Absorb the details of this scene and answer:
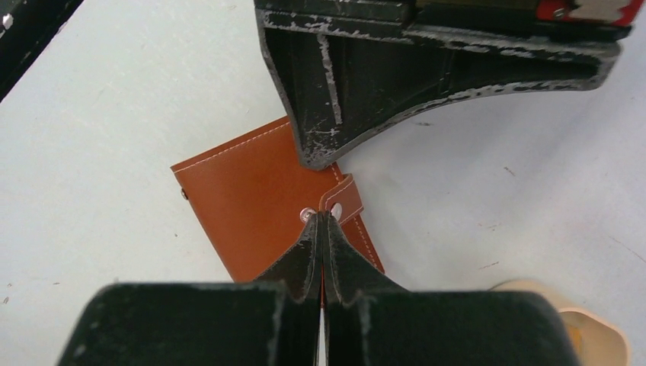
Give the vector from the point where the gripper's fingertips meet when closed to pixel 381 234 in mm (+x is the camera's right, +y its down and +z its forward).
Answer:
(36, 15, 57)

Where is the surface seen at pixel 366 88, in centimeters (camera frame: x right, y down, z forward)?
(1.5, -3.5, 12.2)

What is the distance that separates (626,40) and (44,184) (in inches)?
13.90

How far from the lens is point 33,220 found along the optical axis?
0.543 ft

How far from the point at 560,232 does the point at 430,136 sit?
130 mm

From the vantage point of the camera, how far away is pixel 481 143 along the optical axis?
20.7cm

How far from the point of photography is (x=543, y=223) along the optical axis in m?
0.231

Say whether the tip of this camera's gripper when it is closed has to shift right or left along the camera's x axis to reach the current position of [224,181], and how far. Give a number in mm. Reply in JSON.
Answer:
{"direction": "left", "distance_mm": 49}

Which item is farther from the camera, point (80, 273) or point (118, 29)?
point (80, 273)

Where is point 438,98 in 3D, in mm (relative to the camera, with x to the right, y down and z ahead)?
(36, -27, 105)

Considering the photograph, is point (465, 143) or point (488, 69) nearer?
point (488, 69)

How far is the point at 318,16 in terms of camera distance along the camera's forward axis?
3.76 inches

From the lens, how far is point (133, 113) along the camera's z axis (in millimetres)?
164

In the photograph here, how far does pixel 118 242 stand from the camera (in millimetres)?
176

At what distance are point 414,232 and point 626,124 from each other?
0.170 m

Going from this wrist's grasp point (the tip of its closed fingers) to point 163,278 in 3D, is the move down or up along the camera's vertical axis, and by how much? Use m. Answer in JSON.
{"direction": "down", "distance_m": 0.037}

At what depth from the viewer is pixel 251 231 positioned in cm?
17.4

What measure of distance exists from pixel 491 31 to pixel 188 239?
0.171 meters

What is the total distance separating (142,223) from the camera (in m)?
0.177

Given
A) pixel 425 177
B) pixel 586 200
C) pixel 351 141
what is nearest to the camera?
pixel 351 141

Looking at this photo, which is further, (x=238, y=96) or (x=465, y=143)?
(x=465, y=143)

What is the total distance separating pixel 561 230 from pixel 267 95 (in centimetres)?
22.6

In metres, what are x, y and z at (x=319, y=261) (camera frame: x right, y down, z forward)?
(-0.002, 0.022, 0.091)

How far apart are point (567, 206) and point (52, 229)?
32.0cm

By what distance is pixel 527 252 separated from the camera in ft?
0.766

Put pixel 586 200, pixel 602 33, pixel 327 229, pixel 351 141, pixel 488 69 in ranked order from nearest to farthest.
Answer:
pixel 602 33 → pixel 488 69 → pixel 327 229 → pixel 351 141 → pixel 586 200

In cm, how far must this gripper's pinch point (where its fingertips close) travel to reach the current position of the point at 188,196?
7.1
